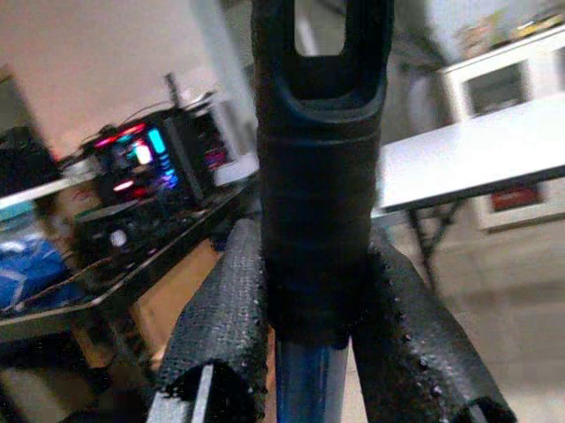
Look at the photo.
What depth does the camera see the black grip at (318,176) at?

0.063 m

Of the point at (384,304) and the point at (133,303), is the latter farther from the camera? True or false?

true

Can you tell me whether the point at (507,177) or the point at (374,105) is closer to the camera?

the point at (374,105)

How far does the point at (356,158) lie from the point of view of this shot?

0.063 m

